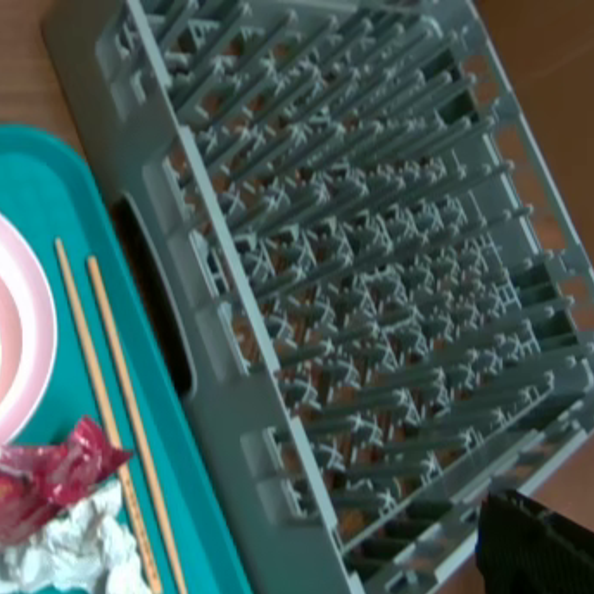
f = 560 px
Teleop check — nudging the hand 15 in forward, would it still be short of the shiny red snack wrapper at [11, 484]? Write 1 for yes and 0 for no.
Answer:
0
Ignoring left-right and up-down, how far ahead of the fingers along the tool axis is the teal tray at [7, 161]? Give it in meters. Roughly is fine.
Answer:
0.32 m
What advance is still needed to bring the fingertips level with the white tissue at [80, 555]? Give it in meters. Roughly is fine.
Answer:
0.15 m
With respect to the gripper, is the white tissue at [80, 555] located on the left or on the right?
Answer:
left
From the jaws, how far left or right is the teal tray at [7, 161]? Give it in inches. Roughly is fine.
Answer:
left: 6 in
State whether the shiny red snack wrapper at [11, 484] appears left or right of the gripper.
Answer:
left
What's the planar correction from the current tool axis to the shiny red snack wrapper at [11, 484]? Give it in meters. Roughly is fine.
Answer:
left: 0.11 m and down: 0.14 m
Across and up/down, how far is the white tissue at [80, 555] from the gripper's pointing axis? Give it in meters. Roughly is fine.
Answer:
left: 0.07 m and down: 0.19 m
